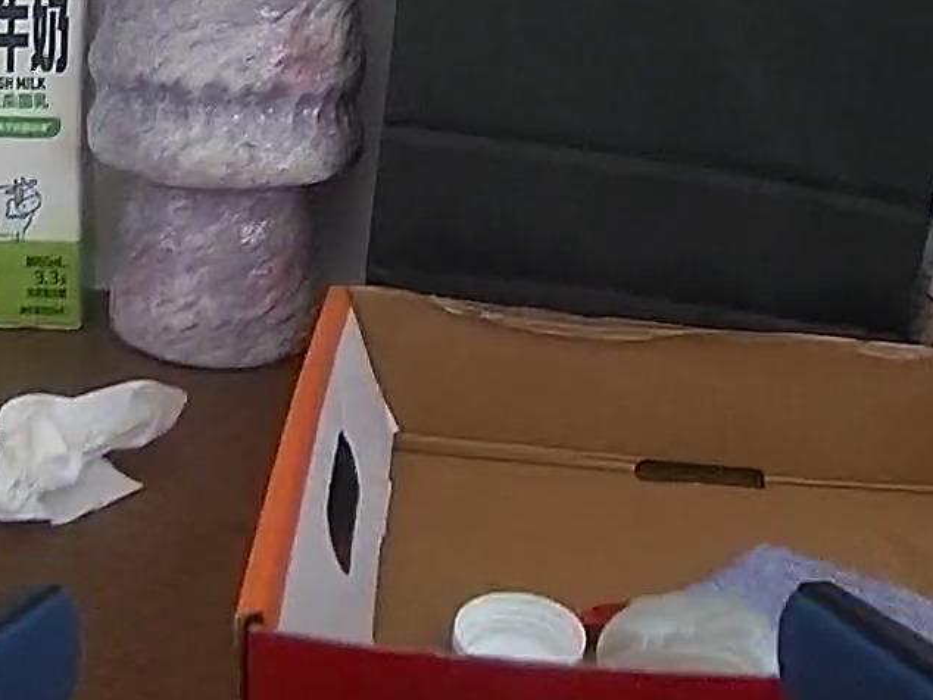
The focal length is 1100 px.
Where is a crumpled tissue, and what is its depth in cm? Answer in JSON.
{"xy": [68, 449], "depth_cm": 40.4}
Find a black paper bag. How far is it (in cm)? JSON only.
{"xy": [679, 30], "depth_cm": 45.8}
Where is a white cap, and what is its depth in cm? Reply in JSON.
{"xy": [520, 628], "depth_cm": 33.3}
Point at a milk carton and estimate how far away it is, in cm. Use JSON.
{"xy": [12, 118], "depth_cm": 50.8}
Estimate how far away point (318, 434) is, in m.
0.343
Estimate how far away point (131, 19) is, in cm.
46.6
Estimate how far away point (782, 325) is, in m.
0.492
